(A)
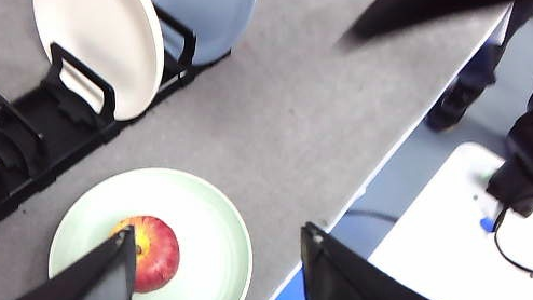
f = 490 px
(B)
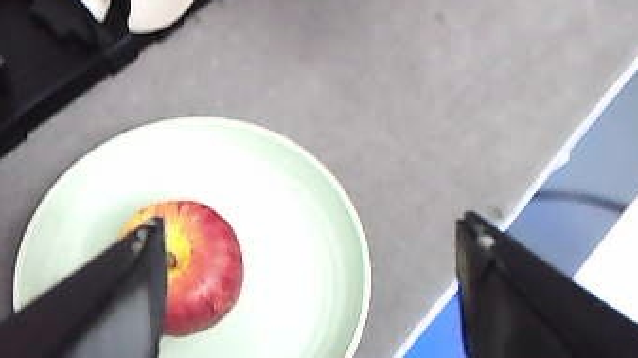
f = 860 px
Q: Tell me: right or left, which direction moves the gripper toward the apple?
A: left
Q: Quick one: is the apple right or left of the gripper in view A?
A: left
